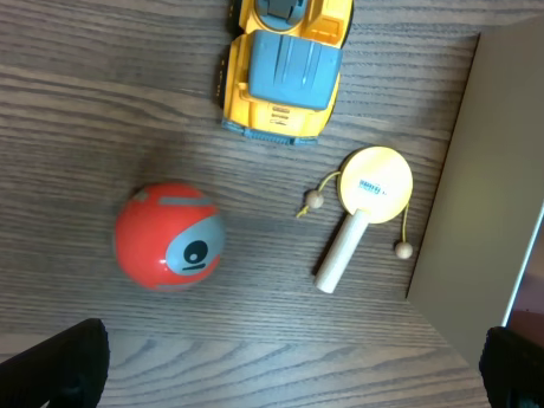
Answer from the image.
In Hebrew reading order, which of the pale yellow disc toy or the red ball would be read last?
the red ball

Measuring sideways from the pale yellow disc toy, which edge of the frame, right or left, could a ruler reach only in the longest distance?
left

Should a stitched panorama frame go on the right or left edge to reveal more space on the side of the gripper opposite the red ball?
right

